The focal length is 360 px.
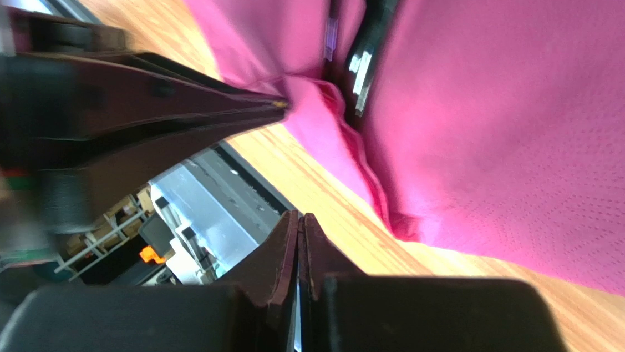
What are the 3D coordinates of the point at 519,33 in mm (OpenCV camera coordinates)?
(54, -37, 95)

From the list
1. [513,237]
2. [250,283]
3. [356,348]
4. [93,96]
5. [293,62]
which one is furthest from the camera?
[293,62]

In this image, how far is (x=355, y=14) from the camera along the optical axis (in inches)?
5.04

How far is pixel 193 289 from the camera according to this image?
3.3cm

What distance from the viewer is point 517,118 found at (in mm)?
109

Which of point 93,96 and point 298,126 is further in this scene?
point 298,126

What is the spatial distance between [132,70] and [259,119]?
0.068 meters

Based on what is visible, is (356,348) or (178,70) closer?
(356,348)

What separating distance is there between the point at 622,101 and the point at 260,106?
13.1 centimetres

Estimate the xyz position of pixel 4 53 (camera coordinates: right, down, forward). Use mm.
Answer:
(-79, -32, 88)

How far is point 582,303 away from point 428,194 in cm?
6.7

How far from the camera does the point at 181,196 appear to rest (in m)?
0.673

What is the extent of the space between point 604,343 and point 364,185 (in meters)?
0.110

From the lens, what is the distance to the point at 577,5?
83 millimetres

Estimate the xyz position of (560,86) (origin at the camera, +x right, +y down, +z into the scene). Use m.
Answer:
(0.065, -0.023, 0.095)

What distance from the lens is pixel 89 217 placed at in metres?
0.105

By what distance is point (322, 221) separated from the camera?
0.878 feet

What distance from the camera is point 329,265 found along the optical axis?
8.8cm

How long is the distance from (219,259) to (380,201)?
68.7 centimetres

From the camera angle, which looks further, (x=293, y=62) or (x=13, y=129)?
(x=293, y=62)

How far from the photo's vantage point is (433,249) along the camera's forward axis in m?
0.184

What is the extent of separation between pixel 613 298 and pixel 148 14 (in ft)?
1.043

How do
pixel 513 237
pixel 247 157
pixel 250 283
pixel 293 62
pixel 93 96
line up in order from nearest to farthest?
pixel 250 283 < pixel 93 96 < pixel 513 237 < pixel 293 62 < pixel 247 157
